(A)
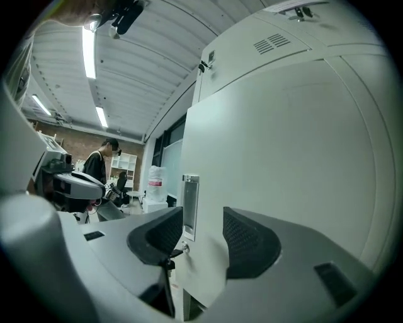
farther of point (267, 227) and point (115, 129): point (115, 129)
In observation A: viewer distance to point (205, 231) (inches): 5.5
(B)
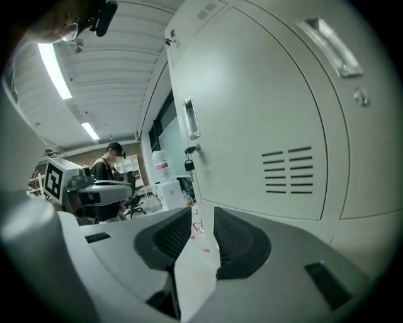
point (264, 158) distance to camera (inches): 4.8
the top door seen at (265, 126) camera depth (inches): 4.4
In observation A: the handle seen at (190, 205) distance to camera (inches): 7.1
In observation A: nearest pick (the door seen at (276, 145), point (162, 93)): door seen at (276, 145)
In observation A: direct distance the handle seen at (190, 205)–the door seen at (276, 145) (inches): 6.9
